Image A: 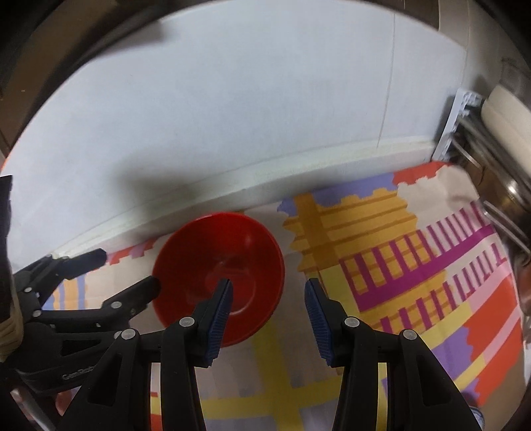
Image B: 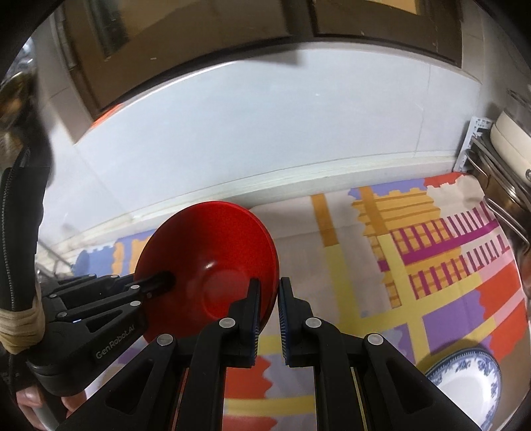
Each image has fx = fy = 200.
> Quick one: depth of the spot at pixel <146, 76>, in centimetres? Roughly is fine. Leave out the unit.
18
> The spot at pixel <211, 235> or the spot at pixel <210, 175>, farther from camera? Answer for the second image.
spot at pixel <210, 175>
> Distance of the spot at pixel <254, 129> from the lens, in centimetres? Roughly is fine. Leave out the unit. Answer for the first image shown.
19
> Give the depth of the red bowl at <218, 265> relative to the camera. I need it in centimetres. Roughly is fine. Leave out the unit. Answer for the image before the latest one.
21
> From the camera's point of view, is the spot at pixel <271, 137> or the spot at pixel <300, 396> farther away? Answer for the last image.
spot at pixel <271, 137>
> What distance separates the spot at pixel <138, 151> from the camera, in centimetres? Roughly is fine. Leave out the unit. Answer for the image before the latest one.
17
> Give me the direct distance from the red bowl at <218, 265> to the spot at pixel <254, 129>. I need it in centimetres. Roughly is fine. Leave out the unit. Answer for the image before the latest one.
15
